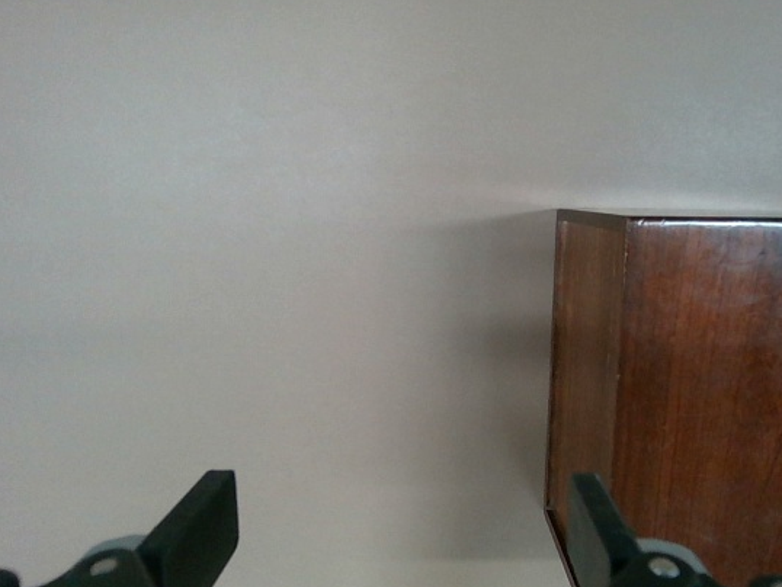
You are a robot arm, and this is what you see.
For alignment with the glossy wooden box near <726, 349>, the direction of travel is right.
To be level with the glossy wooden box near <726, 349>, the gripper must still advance twenty-four centimetres.
